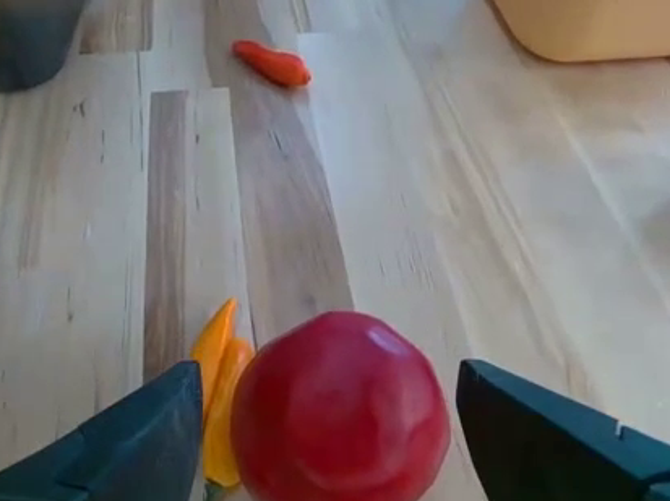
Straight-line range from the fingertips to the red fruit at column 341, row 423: 0.034 meters.
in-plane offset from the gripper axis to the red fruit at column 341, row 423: Right: 0.003 meters; down: 0.026 meters.
